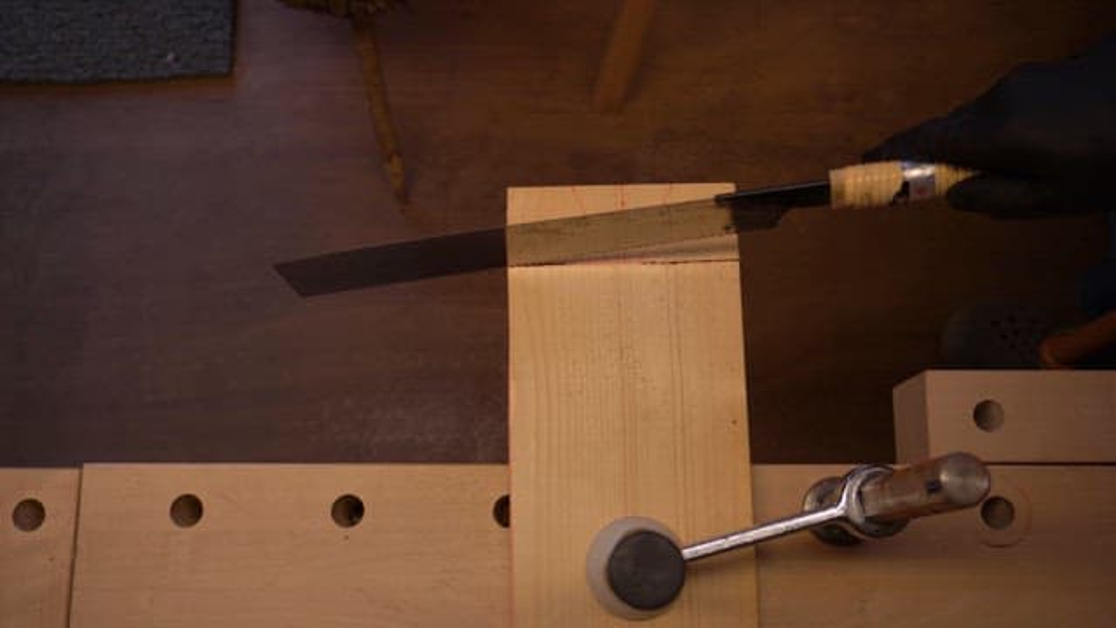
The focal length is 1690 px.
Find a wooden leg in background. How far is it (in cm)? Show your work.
Position in the image: (379, 103)
Opposite edges: (360, 16), (401, 203)
Span in the image = √((401 − 360)² + (203 − 16)²) = 191 px
Physical span ≈ 18.0 cm
Distance from the camera = focal length × physical span / span in the image = 1690 × 18.0 / 191 = 159.3 cm
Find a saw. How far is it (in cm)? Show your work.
Position in the image: (616, 231)
Opposite edges: (286, 278), (972, 173)
Span in the image = √((972 − 286)² + (278 − 173)²) = 694 px
Physical span ≈ 41.3 cm
Distance from the camera = focal length × physical span / span in the image = 1690 × 41.3 / 694 = 100.6 cm
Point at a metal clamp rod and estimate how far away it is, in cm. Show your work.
Position in the image: (867, 503)
Opposite edges: (682, 552), (986, 471)
Span in the image = √((986 − 682)² + (552 − 471)²) = 315 px
Physical span ≈ 16.7 cm
Distance from the camera = focal length × physical span / span in the image = 1690 × 16.7 / 315 = 89.6 cm
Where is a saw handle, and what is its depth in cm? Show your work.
Position in the image: (891, 184)
Opposite edges: (830, 189), (975, 173)
Span in the image = √((975 − 830)² + (189 − 173)²) = 146 px
Physical span ≈ 8.7 cm
Distance from the camera = focal length × physical span / span in the image = 1690 × 8.7 / 146 = 100.7 cm
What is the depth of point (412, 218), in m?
1.701
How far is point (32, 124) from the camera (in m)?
1.761
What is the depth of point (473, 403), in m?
1.650
